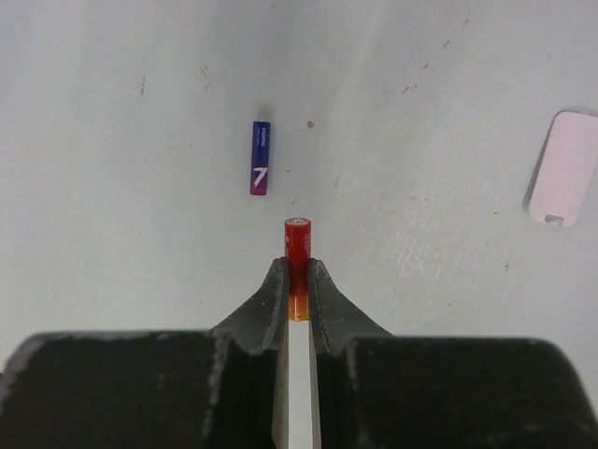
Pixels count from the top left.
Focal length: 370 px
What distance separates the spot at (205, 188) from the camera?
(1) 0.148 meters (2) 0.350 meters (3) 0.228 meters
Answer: 3
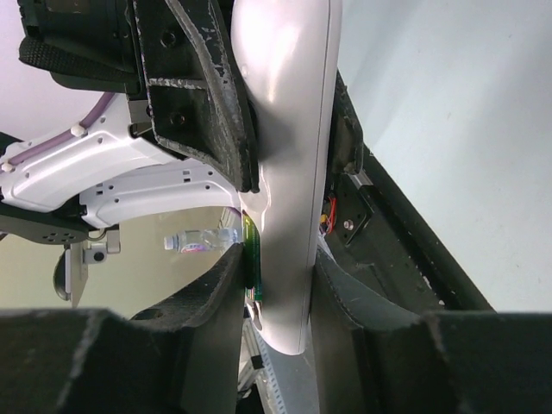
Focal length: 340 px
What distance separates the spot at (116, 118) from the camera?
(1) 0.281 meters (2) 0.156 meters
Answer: 1
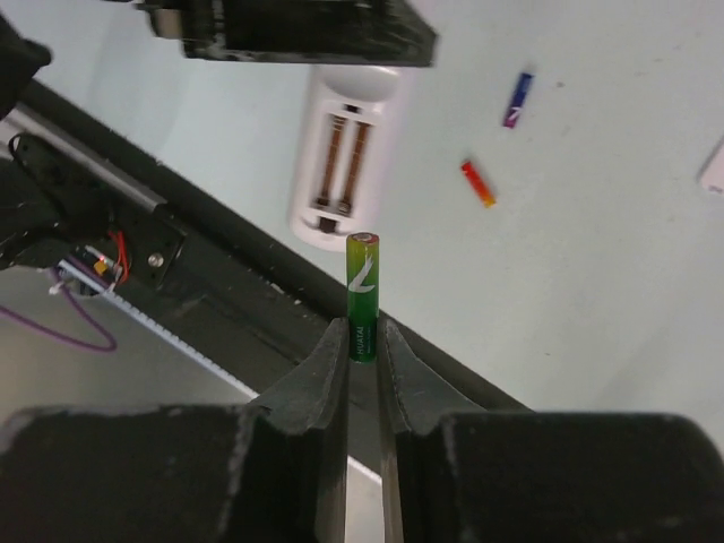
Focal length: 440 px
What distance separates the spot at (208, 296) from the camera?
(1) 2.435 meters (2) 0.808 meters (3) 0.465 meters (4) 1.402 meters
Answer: 3
